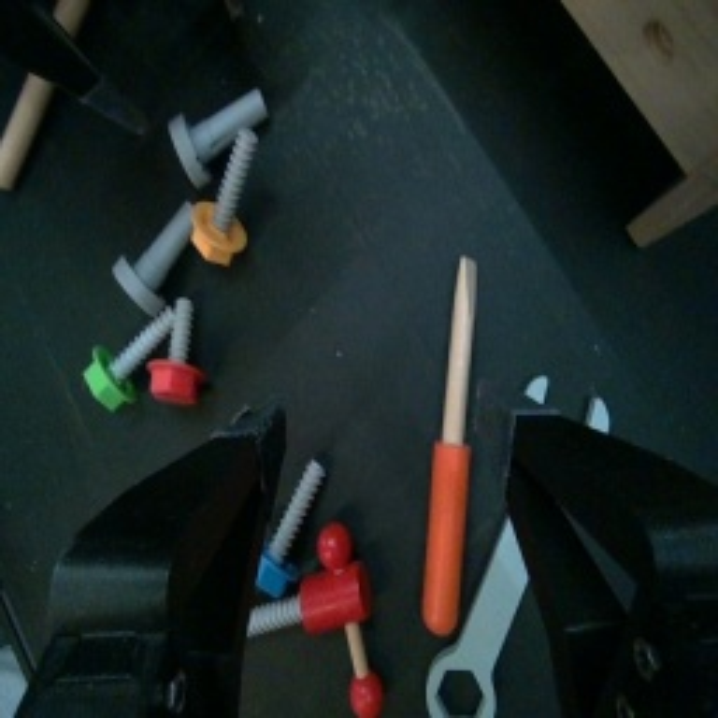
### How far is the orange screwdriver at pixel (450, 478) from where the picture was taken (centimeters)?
24 centimeters from the camera.

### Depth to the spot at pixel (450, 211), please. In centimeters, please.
Close to 26 centimeters.

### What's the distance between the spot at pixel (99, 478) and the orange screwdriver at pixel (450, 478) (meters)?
About 0.24 meters, straight-line.

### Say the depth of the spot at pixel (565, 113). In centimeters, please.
The spot at pixel (565, 113) sits about 24 centimeters away.

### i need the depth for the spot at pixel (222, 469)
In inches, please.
The depth is 4 inches.

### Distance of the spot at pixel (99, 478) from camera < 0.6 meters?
yes

